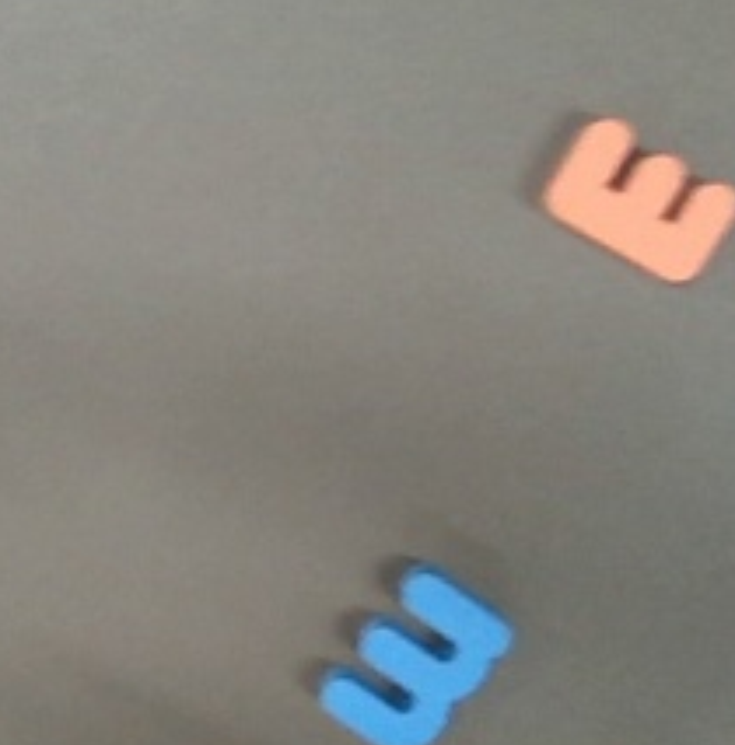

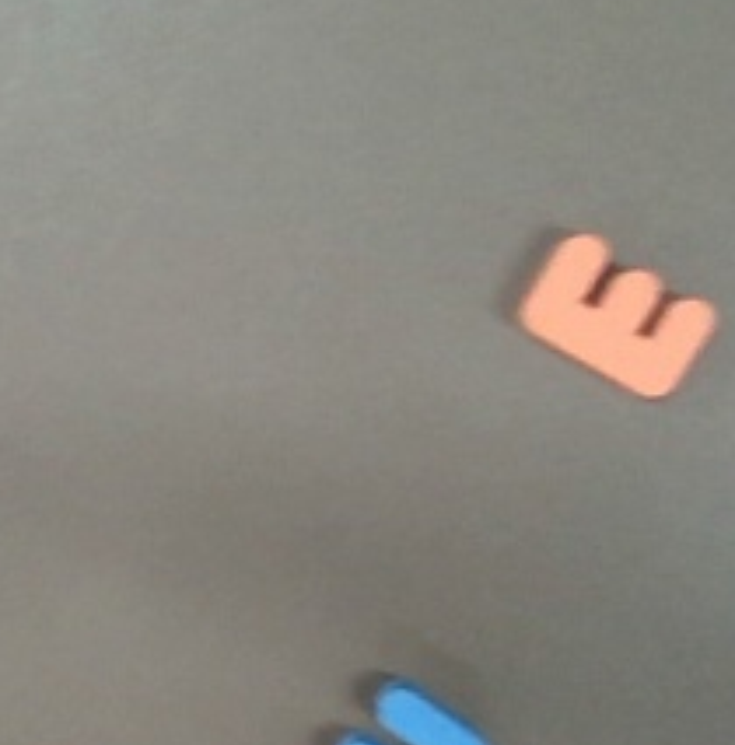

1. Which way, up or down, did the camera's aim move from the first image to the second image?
Up.
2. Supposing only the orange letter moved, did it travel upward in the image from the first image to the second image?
No.
